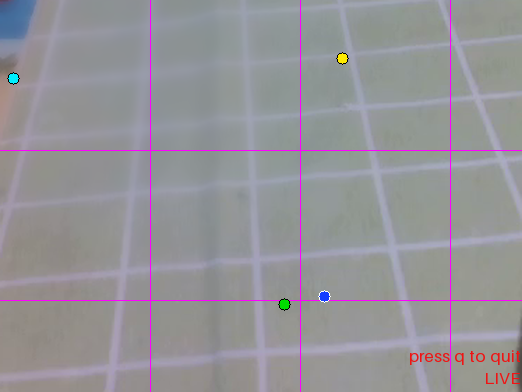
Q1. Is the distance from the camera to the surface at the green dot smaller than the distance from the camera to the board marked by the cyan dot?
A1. Yes

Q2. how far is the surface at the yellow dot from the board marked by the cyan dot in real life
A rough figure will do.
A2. 157 millimeters

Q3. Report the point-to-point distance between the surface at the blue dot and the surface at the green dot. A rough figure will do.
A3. 14 millimeters

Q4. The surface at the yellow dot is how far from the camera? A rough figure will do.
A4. 388 millimeters

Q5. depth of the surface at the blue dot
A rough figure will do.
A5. 289 millimeters

